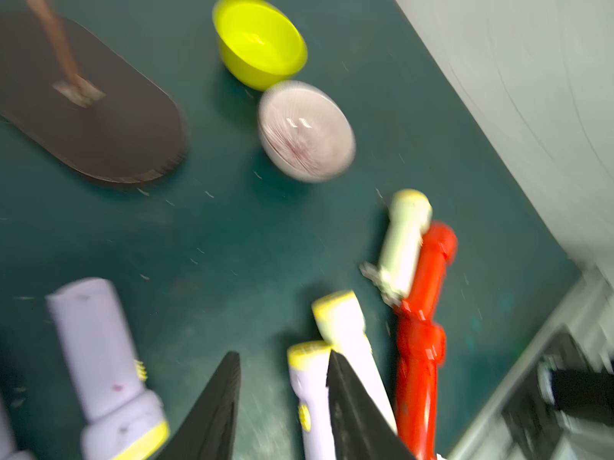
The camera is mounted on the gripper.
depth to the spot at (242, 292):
25.2cm
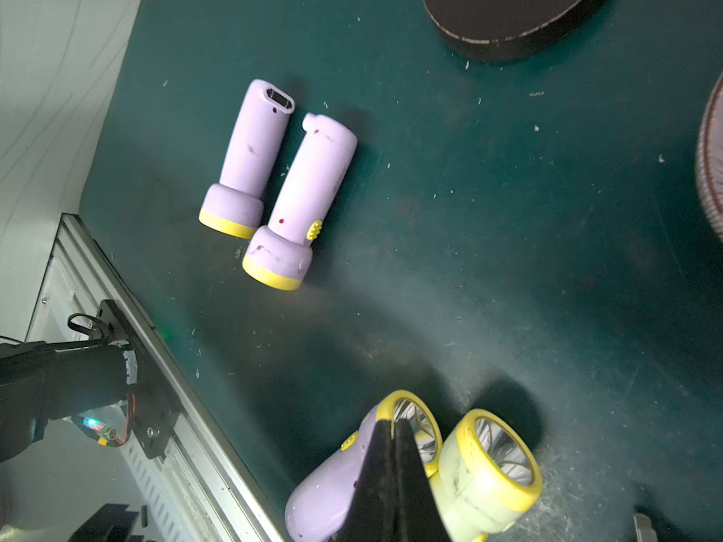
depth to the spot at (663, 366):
13.8cm
